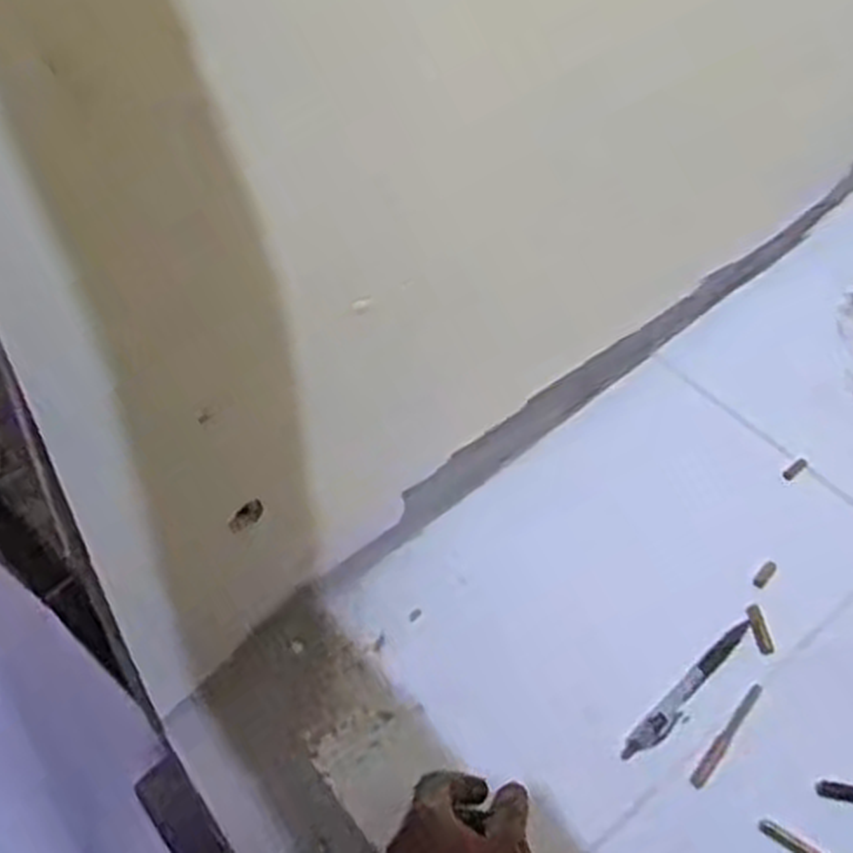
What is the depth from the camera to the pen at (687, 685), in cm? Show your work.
Edge pixels: (749, 626), (622, 760)
True size across the line of sight ~ 13.4 cm
Size in pixels = sqrt((749 - 622)**2 + (760 - 626)**2) = 185 px
Focal length ~ 1040 px
Depth = focal length * true size / size in pixels = 1040 * 13.4 / 185 = 75.3 cm
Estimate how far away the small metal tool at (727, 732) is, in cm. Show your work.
Edge pixels: (760, 686), (693, 787)
True size across the line of sight ~ 8.6 cm
Size in pixels = sqrt((760 - 693)**2 + (787 - 686)**2) = 121 px
Depth = focal length * true size / size in pixels = 1040 * 8.6 / 121 = 73.9 cm
